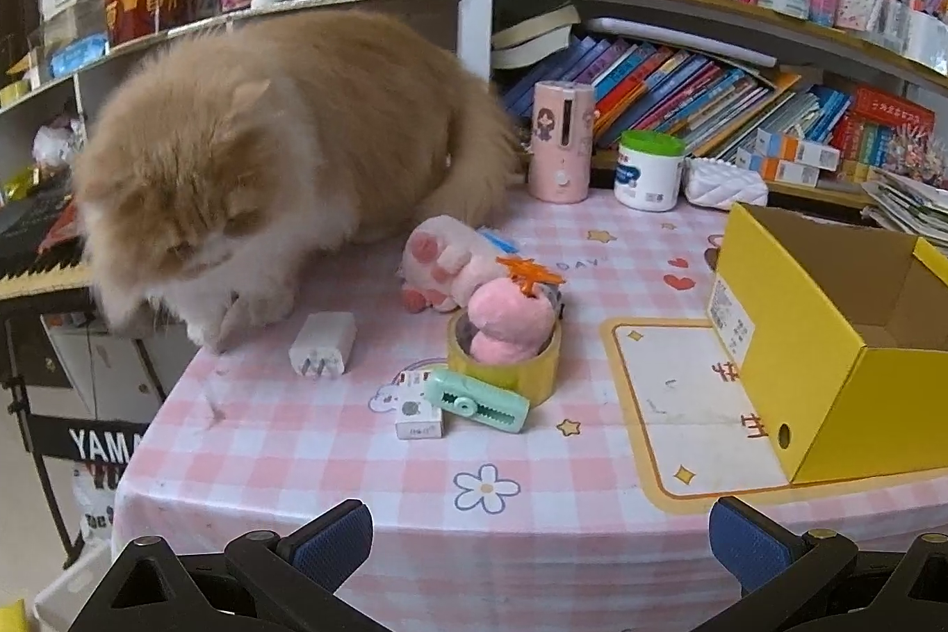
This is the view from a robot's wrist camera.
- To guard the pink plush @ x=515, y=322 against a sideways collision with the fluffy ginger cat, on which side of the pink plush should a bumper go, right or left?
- left
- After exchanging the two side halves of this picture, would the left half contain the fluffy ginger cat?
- no
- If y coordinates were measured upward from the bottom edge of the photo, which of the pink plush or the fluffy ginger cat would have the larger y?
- the fluffy ginger cat
